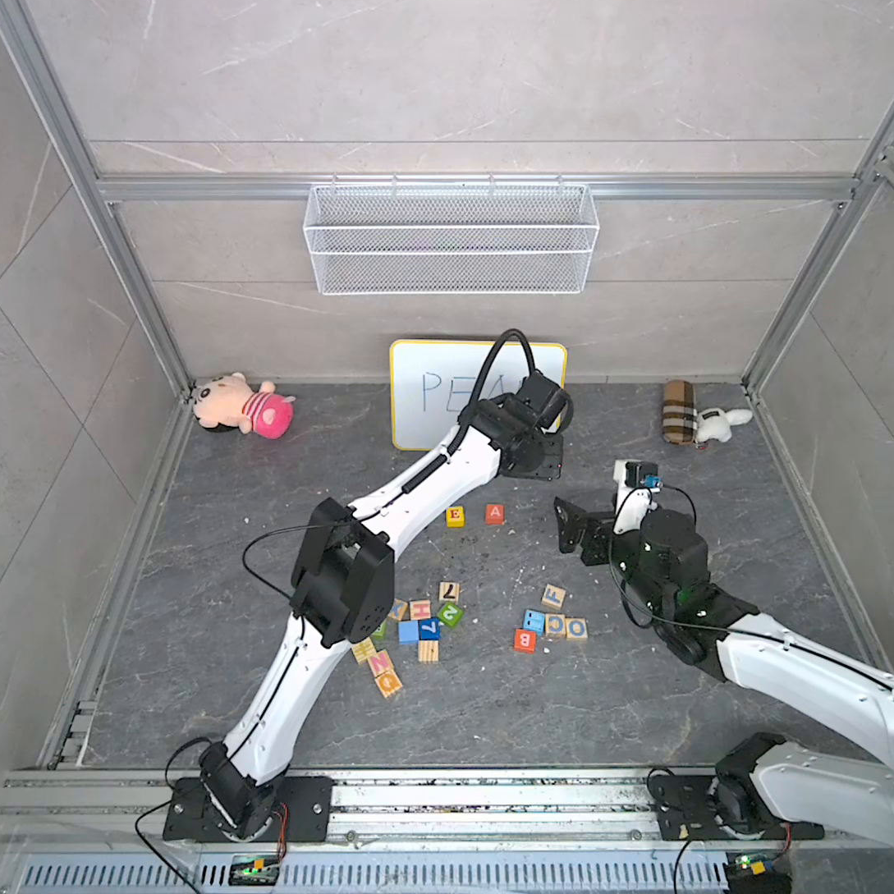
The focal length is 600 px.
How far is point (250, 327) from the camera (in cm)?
115.7
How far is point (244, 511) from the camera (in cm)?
104.1
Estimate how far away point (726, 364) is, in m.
1.255
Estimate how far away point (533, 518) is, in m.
1.029
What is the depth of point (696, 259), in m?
1.054
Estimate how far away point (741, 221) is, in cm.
99.9
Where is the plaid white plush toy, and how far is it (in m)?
(682, 424), 1.119 m
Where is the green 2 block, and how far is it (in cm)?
(450, 614), 90.6 cm
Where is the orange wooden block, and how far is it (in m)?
(388, 683), 0.842 m
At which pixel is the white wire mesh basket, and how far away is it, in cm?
(359, 249), 95.5 cm
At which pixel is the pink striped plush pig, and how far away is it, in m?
(222, 402), 1.100 m
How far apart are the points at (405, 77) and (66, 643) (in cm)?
96.1
